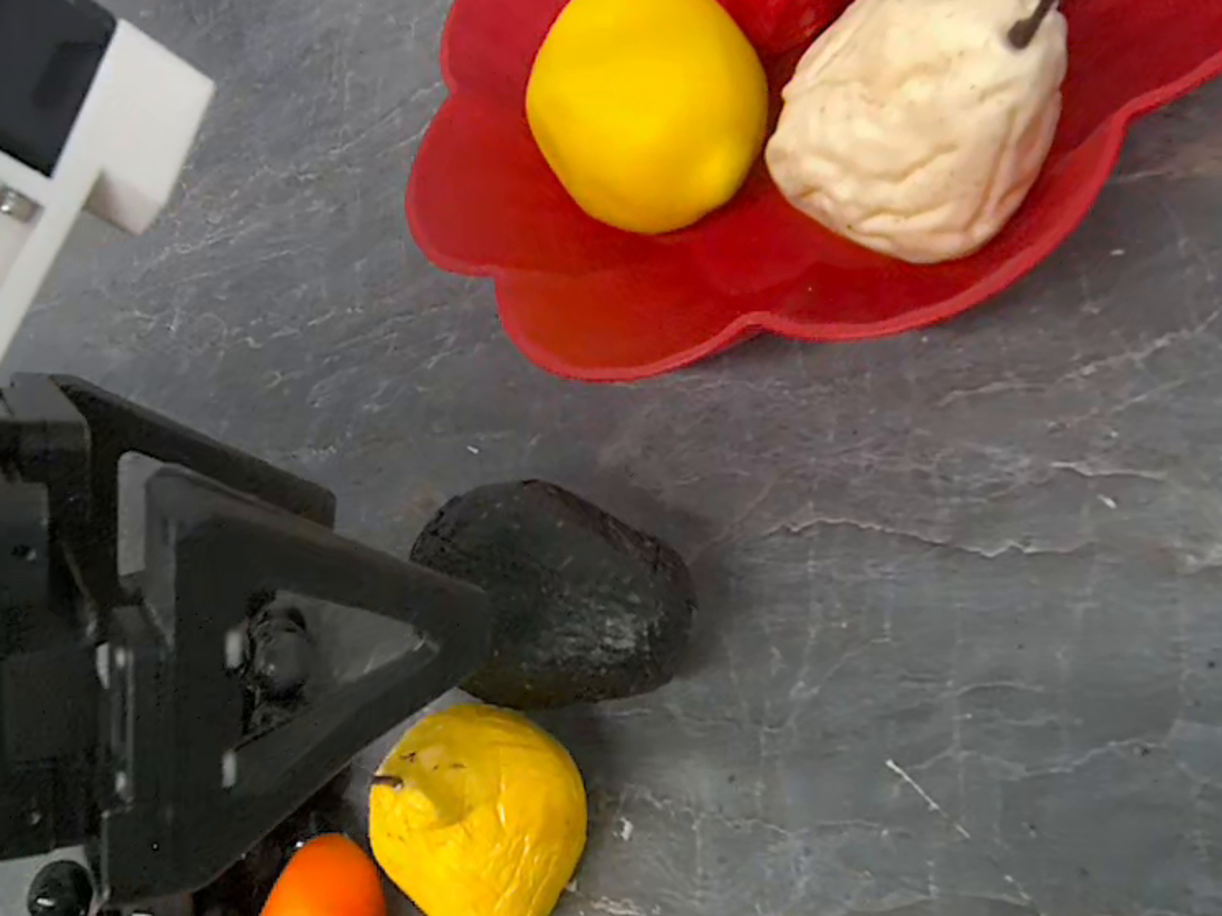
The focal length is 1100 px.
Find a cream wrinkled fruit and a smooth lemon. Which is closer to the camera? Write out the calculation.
Cream wrinkled fruit: pixel (921, 111), depth ≈ 24.5 cm
Smooth lemon: pixel (645, 99), depth ≈ 31.8 cm
Compare the depths: 24.5 < 31.8
Answer: cream wrinkled fruit
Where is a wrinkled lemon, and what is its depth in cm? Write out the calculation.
Position in the image: (477, 826)
Endpoints: (415, 903), (549, 735)
Apparent size = √((549 - 415)² + (903 - 735)²) = 215 px
Actual size ≈ 5.0 cm
Distance from the camera = focal length × actual size / apparent size = 1100 × 5.0 / 215 = 25.6 cm
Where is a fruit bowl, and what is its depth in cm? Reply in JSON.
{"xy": [637, 324], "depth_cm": 31.9}
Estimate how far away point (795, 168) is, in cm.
28.0
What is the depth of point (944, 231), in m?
0.264
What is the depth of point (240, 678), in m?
0.190
